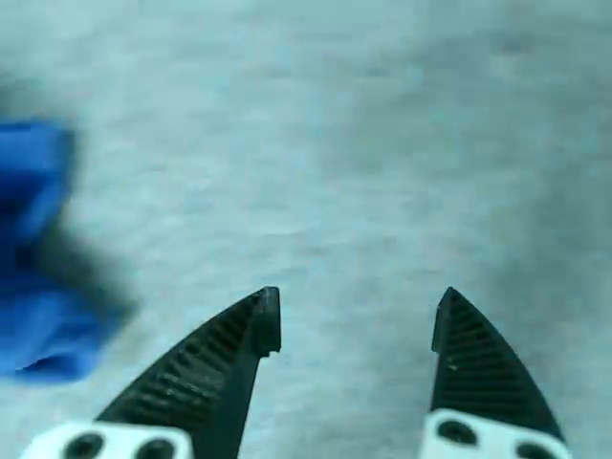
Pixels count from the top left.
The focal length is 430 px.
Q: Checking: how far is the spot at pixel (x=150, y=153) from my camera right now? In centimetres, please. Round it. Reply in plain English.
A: The spot at pixel (x=150, y=153) appears at a camera distance of 17 centimetres.
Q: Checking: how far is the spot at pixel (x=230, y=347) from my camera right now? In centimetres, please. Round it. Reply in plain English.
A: The spot at pixel (x=230, y=347) appears at a camera distance of 10 centimetres.
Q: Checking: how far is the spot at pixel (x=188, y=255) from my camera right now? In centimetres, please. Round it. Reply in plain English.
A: The spot at pixel (x=188, y=255) appears at a camera distance of 19 centimetres.
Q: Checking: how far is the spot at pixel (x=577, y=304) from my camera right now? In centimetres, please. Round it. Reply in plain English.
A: The spot at pixel (x=577, y=304) appears at a camera distance of 19 centimetres.
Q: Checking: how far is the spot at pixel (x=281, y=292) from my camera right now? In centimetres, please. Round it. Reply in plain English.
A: The spot at pixel (x=281, y=292) appears at a camera distance of 19 centimetres.
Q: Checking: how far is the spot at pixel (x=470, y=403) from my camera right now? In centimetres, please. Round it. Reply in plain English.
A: The spot at pixel (x=470, y=403) appears at a camera distance of 8 centimetres.
